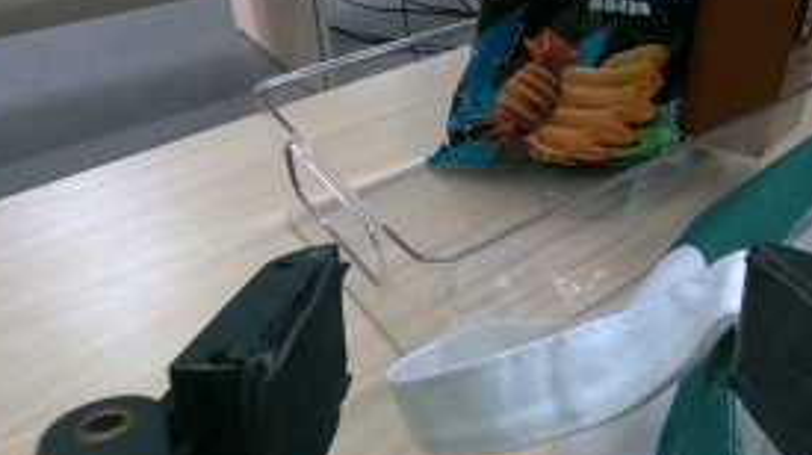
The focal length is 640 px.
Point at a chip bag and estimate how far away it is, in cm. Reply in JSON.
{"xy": [583, 25], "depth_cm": 30.1}
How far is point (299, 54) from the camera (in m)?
1.739
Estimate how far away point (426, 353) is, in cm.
19.9
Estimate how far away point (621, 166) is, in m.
0.372
